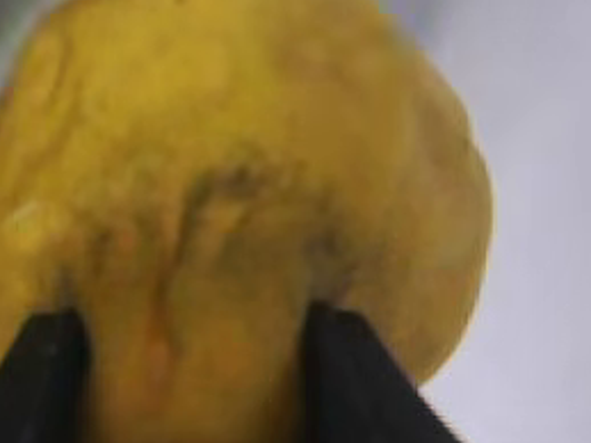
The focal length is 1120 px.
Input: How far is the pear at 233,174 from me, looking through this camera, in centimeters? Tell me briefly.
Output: The depth of the pear at 233,174 is 11.9 centimeters.
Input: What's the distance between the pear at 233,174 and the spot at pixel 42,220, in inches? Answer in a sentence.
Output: The vector from the pear at 233,174 to the spot at pixel 42,220 has a length of 0.8 inches.
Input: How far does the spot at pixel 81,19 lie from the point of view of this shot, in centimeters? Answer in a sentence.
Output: The spot at pixel 81,19 lies at roughly 13.2 centimeters from the camera.
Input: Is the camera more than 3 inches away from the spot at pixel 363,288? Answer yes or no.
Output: Yes
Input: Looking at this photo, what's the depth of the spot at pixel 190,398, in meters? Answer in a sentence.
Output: The spot at pixel 190,398 lies at roughly 0.107 meters from the camera.
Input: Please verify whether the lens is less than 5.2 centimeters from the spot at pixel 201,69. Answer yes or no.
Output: No
